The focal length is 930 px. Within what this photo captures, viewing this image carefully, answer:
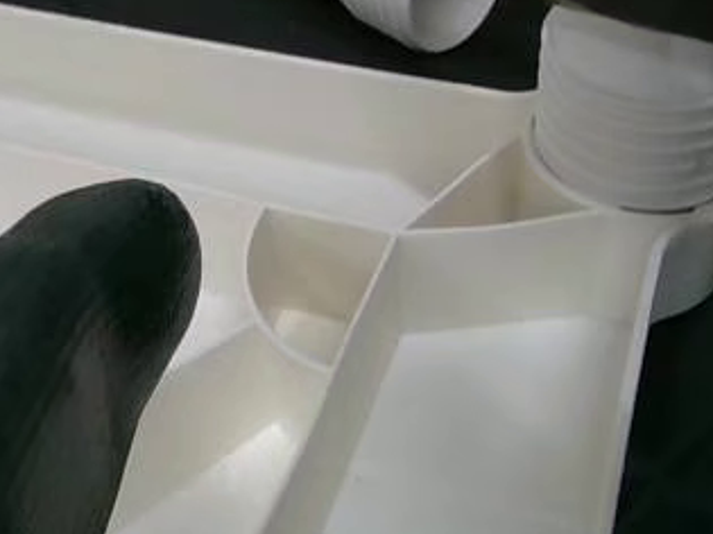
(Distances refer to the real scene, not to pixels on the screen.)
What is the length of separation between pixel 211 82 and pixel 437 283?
0.328ft

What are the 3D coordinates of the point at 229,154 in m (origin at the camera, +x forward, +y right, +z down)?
(0.279, -0.038, -0.034)

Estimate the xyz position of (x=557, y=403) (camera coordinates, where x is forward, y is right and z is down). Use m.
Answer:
(0.206, 0.045, 0.030)

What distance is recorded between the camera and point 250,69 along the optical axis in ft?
0.849

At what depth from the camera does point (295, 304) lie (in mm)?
233

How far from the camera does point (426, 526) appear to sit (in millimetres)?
192

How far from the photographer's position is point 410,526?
19.2cm

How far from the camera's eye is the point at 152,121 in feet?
0.940

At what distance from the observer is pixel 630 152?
0.194 meters

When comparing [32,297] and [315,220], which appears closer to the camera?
[32,297]

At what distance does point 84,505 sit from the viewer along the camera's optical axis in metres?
0.075

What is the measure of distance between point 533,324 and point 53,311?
0.163 metres

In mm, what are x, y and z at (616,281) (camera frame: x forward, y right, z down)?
(212, 60, 3)

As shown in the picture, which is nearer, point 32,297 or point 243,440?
point 32,297

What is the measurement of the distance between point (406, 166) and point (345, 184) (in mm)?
19

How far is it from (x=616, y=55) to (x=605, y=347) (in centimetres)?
7.1

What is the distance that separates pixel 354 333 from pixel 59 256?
129 mm

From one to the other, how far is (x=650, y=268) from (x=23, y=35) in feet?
0.657

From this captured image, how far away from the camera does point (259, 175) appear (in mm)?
274

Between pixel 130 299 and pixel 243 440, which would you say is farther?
pixel 243 440

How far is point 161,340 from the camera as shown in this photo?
0.093 metres
